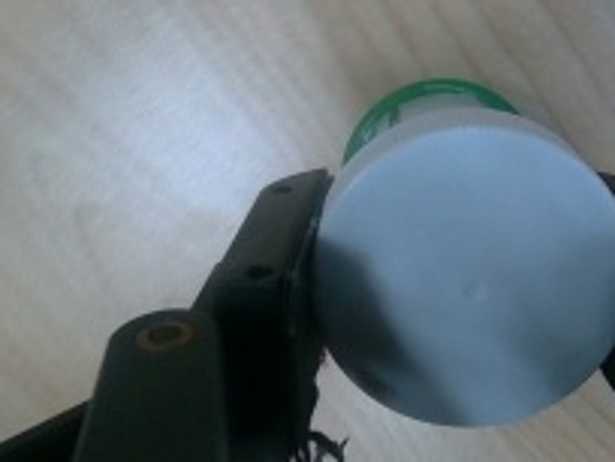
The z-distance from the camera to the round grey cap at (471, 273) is 7.8 centimetres.
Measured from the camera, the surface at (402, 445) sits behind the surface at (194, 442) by 11.5 centimetres.
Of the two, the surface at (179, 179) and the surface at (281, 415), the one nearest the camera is the surface at (281, 415).
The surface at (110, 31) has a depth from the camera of 14.6 centimetres.
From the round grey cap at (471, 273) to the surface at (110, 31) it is 10.5 centimetres.
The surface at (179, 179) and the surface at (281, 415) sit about 8.9 centimetres from each other.
